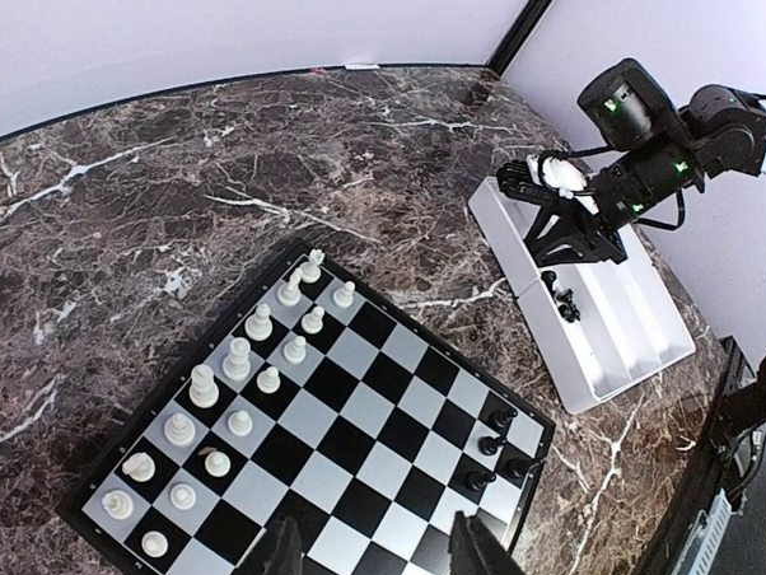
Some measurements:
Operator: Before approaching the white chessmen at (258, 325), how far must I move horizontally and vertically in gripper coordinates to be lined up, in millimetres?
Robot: Move the gripper 79 millimetres to the left and 46 millimetres down.
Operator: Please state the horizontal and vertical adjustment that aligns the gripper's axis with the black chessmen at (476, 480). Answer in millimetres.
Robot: To line the gripper up with the black chessmen at (476, 480) in its own frame, it should move 79 millimetres to the right and 153 millimetres down.
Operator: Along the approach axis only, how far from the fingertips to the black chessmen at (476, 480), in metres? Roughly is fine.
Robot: 0.16 metres in the pointing direction.
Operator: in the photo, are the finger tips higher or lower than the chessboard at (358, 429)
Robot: The finger tips are lower in the photo.
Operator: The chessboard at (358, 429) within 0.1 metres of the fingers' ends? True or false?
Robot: False.
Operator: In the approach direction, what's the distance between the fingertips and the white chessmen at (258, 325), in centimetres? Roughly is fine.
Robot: The white chessmen at (258, 325) is 21 centimetres ahead.
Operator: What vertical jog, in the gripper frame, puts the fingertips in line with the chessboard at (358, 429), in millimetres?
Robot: For the arm to point straight at the chessboard at (358, 429), its up/down shift in the gripper's frame is 112 millimetres down.
